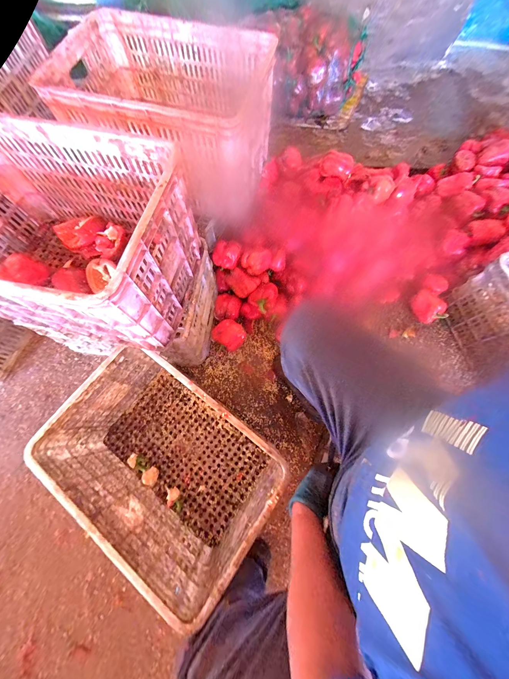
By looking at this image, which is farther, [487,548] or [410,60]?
[410,60]

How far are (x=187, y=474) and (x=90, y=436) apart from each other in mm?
313

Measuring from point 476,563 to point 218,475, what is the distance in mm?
719

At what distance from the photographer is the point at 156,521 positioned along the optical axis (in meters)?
0.651

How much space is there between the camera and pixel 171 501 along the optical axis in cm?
72.9

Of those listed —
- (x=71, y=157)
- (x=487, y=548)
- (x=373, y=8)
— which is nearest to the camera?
(x=487, y=548)

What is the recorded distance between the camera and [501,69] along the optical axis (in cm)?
138.5

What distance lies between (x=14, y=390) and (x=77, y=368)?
21.4 centimetres

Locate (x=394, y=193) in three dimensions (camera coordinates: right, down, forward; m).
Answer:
(0.510, -0.535, 0.892)

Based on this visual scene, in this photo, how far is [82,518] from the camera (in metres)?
0.507

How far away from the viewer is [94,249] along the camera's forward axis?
65.6cm

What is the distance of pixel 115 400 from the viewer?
729 mm

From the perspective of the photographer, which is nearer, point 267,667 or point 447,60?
point 267,667

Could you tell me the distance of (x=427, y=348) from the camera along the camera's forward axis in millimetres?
904

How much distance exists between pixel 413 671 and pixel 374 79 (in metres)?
2.148

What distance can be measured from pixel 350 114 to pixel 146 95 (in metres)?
1.131

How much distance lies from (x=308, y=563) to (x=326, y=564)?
0.031 meters

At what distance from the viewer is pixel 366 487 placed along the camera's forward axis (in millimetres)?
309

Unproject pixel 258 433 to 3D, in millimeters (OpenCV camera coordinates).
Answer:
(10, 309, 826)

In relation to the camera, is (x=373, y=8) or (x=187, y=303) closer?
(x=187, y=303)

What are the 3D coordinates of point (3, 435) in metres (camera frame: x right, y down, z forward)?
(-0.828, 0.314, 0.802)

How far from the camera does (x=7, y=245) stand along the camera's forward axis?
24.81 inches

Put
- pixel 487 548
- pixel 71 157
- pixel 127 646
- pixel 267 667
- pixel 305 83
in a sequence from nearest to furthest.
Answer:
pixel 487 548 < pixel 267 667 < pixel 71 157 < pixel 127 646 < pixel 305 83
